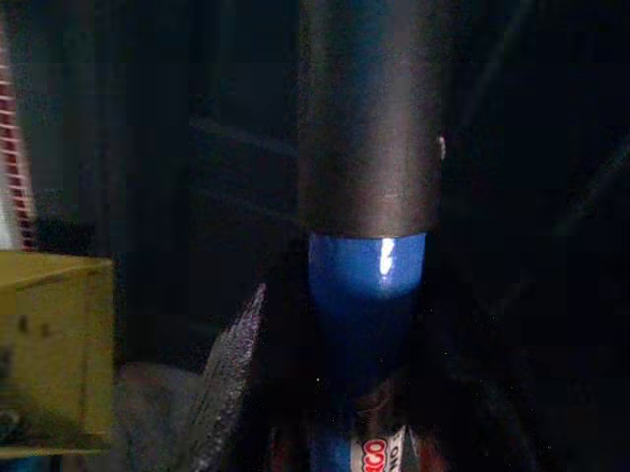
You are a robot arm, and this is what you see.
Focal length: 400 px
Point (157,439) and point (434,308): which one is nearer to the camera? Point (434,308).
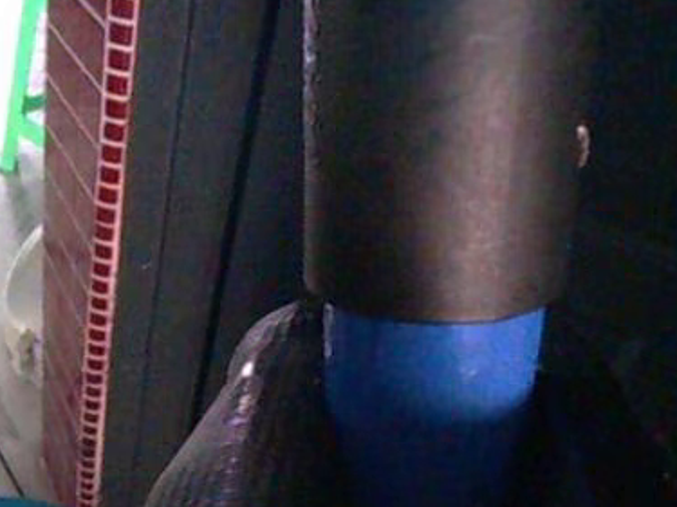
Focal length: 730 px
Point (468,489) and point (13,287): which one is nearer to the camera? Point (468,489).
